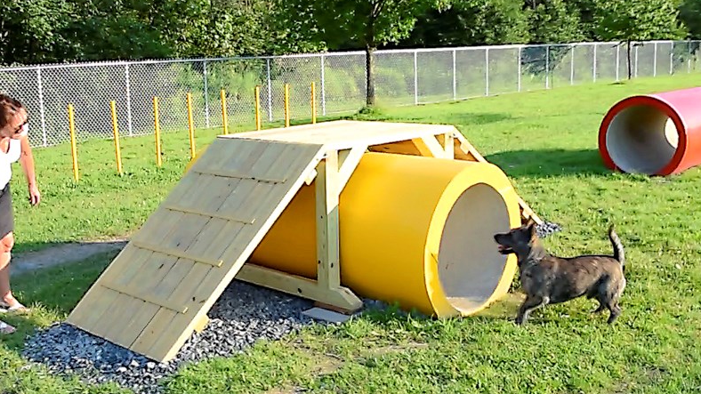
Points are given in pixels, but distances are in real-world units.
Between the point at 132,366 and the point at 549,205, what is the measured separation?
5654mm

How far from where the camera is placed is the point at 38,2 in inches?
766

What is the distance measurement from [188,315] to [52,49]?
18618mm

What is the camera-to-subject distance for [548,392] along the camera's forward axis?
422 cm

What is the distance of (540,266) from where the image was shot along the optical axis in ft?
16.9

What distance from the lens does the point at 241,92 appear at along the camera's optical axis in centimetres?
1980

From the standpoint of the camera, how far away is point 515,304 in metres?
5.79

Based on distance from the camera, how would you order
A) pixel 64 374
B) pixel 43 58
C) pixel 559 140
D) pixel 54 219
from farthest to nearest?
pixel 43 58 → pixel 559 140 → pixel 54 219 → pixel 64 374

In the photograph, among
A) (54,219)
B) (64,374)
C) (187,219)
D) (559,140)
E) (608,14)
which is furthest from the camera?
(608,14)

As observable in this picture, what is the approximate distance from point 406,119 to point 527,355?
15.0 metres

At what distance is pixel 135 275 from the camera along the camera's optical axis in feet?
17.2

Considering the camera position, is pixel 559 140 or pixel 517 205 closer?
pixel 517 205

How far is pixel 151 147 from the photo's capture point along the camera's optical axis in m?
14.8

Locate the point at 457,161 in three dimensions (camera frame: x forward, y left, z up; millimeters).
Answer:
(5596, -792, 267)

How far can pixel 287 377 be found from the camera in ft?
14.5

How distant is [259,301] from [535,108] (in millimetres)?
16288

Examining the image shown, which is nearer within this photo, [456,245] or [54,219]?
[456,245]

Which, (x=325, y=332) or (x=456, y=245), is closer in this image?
(x=325, y=332)

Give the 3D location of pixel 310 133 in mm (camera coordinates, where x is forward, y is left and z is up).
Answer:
(6297, 343, 541)

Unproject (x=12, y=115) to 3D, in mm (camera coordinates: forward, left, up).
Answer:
(4753, 2263, 548)

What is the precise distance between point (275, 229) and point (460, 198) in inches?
63.0

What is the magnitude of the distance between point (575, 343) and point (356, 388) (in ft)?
5.07

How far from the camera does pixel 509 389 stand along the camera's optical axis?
13.9 feet
